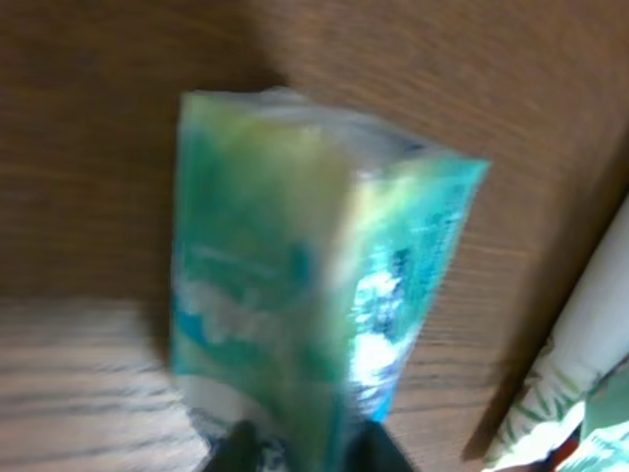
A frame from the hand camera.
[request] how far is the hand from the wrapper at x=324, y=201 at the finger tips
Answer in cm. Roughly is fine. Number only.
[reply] 5
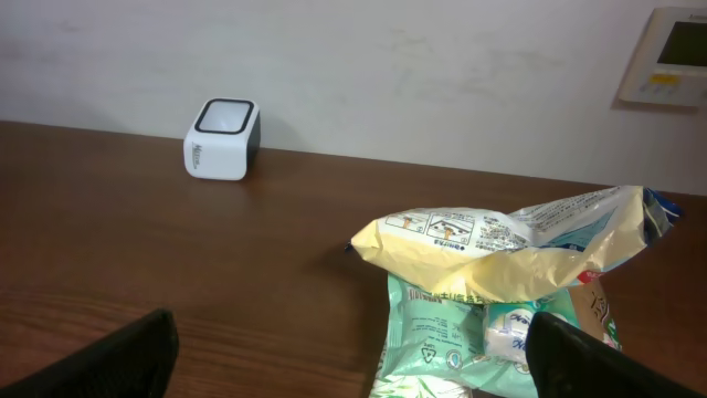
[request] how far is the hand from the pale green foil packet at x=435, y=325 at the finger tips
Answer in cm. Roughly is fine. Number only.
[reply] 17
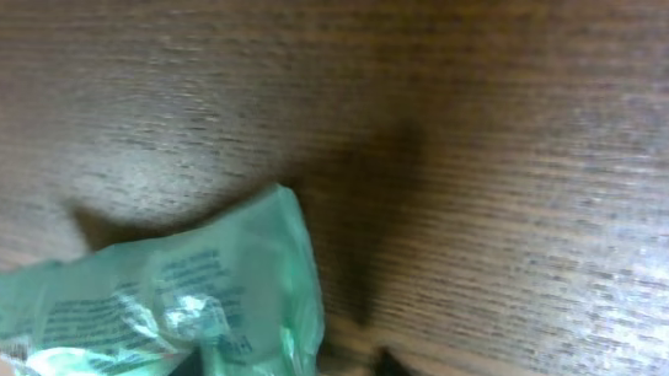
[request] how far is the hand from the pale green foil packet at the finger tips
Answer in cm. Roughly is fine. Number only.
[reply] 5
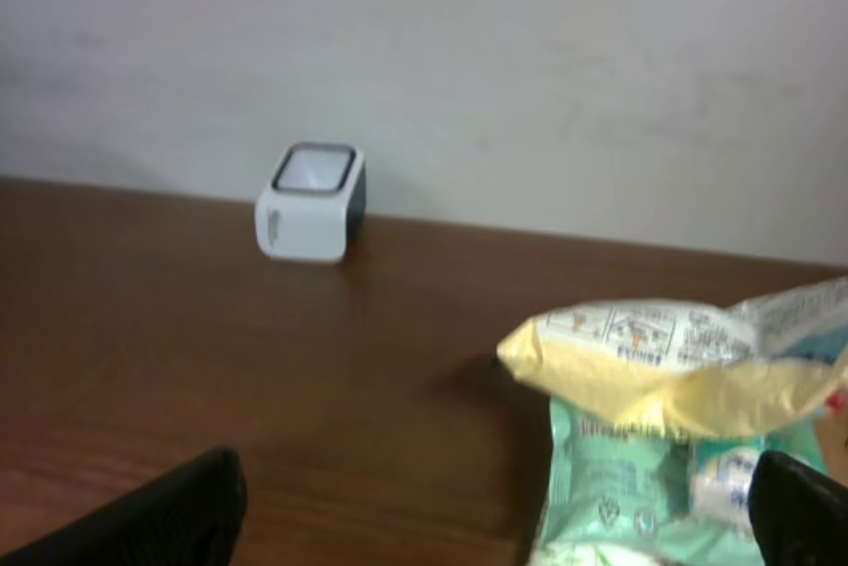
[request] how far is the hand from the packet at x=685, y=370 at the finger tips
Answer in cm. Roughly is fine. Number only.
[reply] 18
